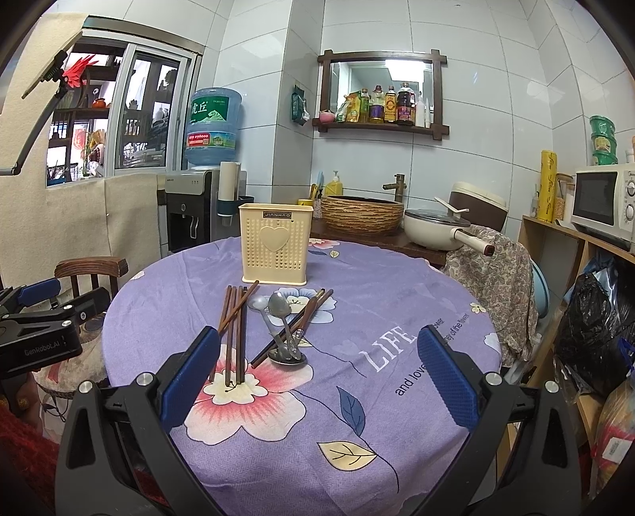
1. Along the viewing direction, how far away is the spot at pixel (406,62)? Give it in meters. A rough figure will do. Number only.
1.01
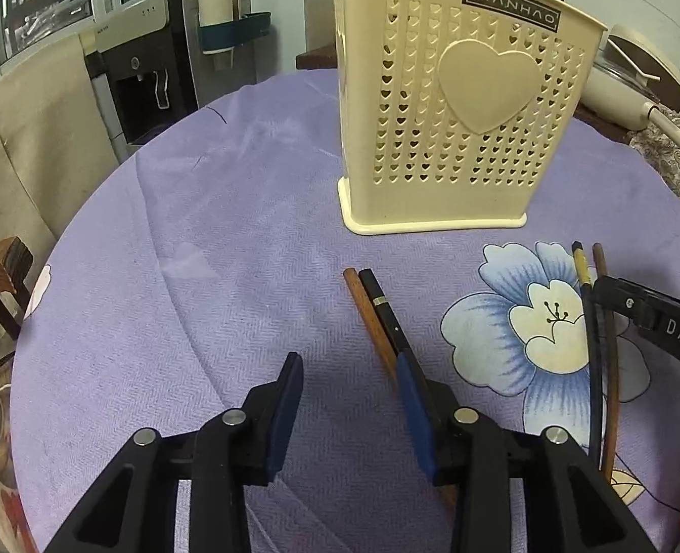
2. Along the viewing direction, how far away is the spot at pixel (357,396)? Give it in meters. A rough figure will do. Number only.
0.12
